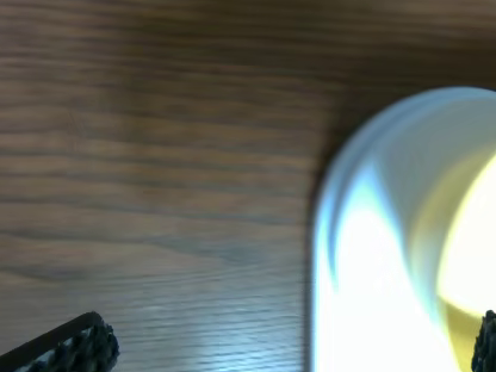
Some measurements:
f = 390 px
How far do I need to slide sideways to line up with the white scale at <366, 286> (centimeters)? Reply in plain English.
Looks like 3.1 cm to the right.

Approach-axis distance from fingertips to the white scale at <366, 286>, please. I need it in centimeters. Reply in plain English.
Approx. 6.7 cm.

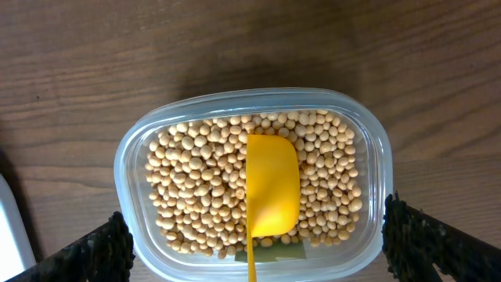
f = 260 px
How far do I need to slide sideways to line up with the beans at <195, 180> (centimeters)? Reply in plain English.
Looks like 3.4 cm to the left.

Approach-axis distance from fingertips to the beans at <195, 180>, please. I need it in centimeters. Reply in plain English.
Approx. 6.5 cm.

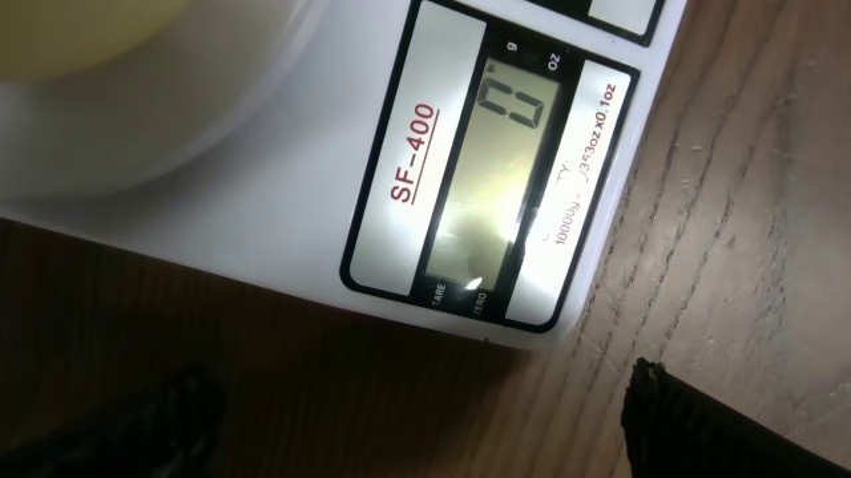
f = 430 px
How far do I need to slide sideways to line up with the display at <512, 187> (centimeters)? Reply in plain English.
Looks like 2.1 cm to the right.

Approach-axis distance from fingertips to the display at <512, 187>, please. I need it in centimeters. Reply in plain English.
Approx. 2.7 cm.

